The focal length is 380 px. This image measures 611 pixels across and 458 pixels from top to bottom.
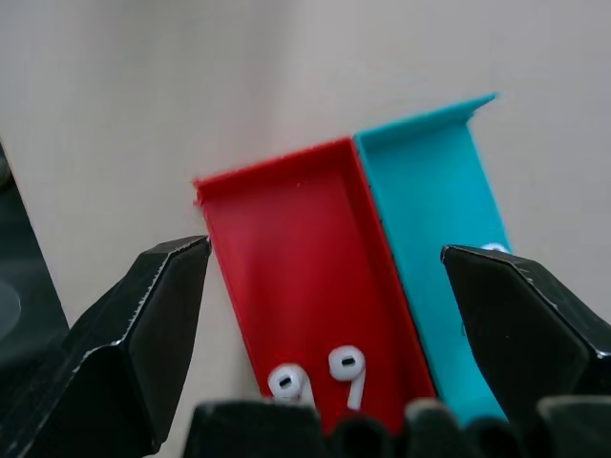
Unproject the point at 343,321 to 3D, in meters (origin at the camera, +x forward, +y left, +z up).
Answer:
(0.175, -0.019, -0.044)

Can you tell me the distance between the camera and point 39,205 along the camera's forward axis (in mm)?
164

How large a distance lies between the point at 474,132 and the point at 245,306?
136mm

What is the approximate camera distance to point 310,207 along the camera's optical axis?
17.7 cm

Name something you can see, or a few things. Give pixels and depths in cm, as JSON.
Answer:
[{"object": "red tray", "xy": [295, 258], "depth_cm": 17.5}]

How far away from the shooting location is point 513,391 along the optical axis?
0.238 ft

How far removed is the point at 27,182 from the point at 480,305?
7.24 inches

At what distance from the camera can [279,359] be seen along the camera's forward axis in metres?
0.170

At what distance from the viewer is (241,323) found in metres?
0.170

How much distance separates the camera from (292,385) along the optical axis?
0.164 m

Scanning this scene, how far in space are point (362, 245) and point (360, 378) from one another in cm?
6.1

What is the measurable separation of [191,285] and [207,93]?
0.120m

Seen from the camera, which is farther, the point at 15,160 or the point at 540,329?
the point at 15,160

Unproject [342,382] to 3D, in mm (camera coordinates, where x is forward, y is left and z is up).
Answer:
(172, -18, -72)

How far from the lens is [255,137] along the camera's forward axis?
177 mm

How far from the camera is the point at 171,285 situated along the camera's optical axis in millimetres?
72

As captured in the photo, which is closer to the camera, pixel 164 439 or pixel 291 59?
pixel 164 439
